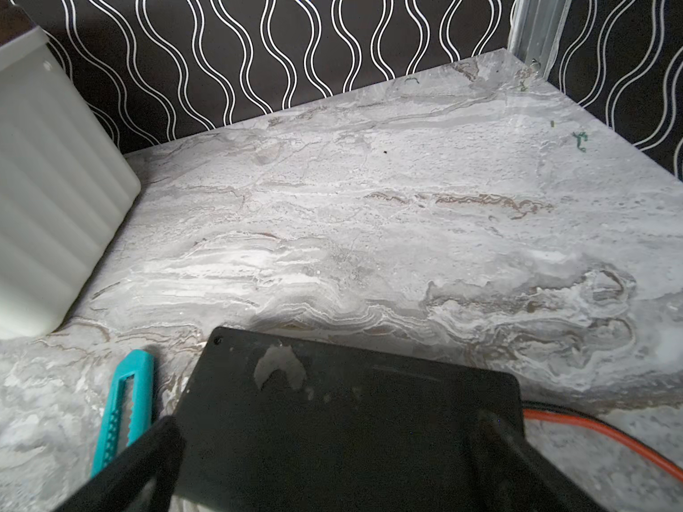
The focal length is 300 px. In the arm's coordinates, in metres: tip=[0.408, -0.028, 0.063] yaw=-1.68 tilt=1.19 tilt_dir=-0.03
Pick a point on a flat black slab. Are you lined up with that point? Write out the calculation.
Flat black slab: at (355, 394)
Where the gripper would land, going straight down: (345, 452)
Error right in the image ~ 0.005 m
Error up in the image ~ 0.020 m
Image right, in the arm's axes = (cos(yaw), sin(yaw)) = (cos(-1.68), sin(-1.68)) = (-0.109, -0.994)
Image up, in the arm's axes = (-sin(yaw), cos(yaw)) = (0.994, -0.109)
Move = error right * image right + error up * image up = 0.005 * (-0.109, -0.994) + 0.020 * (0.994, -0.109) = (0.019, -0.007) m
New position = tip + move = (0.408, -0.028) + (0.019, -0.007) = (0.427, -0.035) m
Length of the move = sqrt(0.019**2 + (-0.007)**2) = 0.02025 m
Lined up (within 0.02 m)? 0.02025 >= 0.02, so no
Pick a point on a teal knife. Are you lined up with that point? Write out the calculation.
Teal knife: at (128, 408)
Where the gripper would land, going straight down: (345, 452)
Error right in the image ~ -0.126 m
Error up in the image ~ 0.028 m
Image right, in the arm's axes = (cos(yaw), sin(yaw)) = (cos(-1.68), sin(-1.68)) = (-0.109, -0.994)
Image up, in the arm's axes = (-sin(yaw), cos(yaw)) = (0.994, -0.109)
Move = error right * image right + error up * image up = -0.126 * (-0.109, -0.994) + 0.028 * (0.994, -0.109) = (0.042, 0.122) m
New position = tip + move = (0.408, -0.028) + (0.042, 0.122) = (0.450, 0.094) m
Length of the move = sqrt(0.042**2 + 0.122**2) = 0.129 m
Lined up (within 0.02 m)? 0.129 >= 0.02, so no
